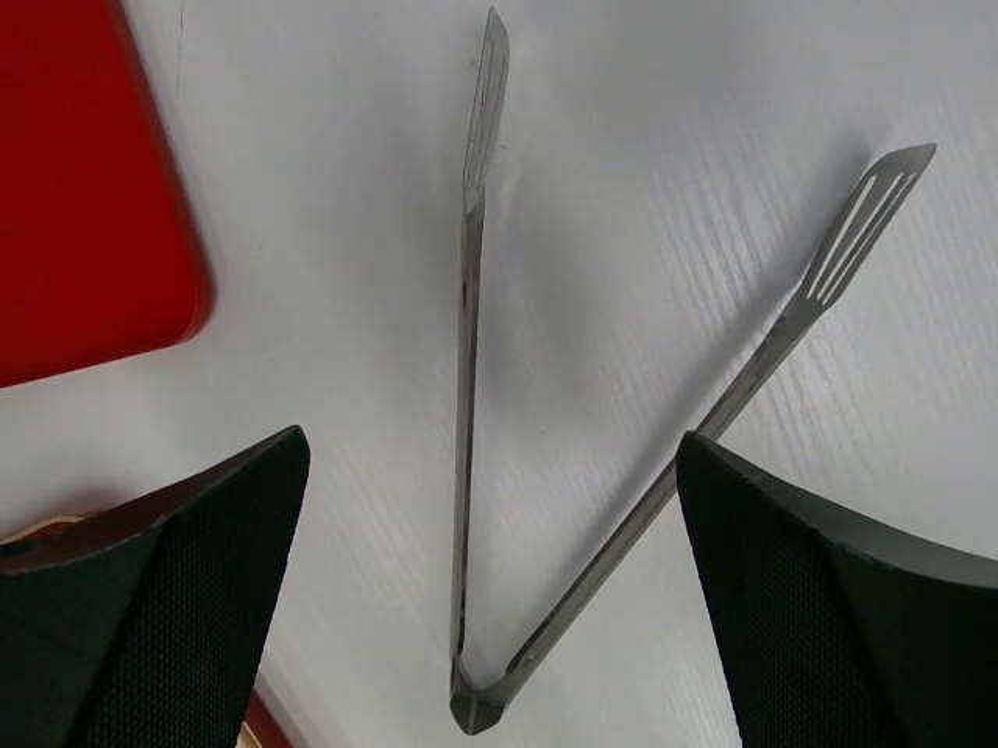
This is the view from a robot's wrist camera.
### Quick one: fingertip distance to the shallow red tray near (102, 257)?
about 19.7 cm

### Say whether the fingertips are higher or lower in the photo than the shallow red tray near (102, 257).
lower

